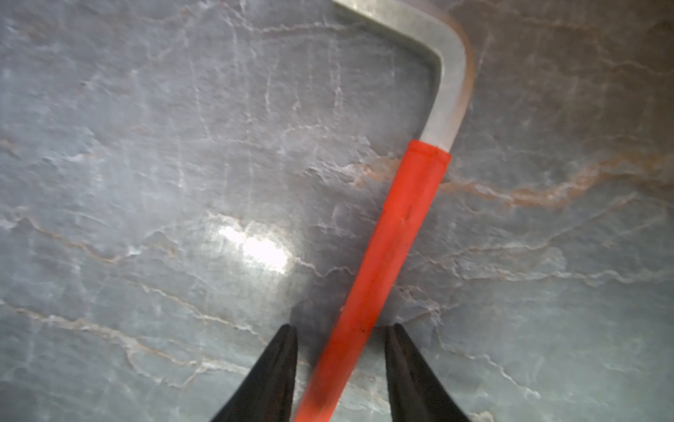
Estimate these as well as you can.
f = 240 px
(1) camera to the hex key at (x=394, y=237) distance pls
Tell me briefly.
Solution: Maybe 7.7 centimetres.
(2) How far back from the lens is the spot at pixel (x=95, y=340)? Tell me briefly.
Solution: Its depth is about 10.4 centimetres.
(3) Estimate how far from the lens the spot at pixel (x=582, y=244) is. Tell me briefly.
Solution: 8.7 centimetres.
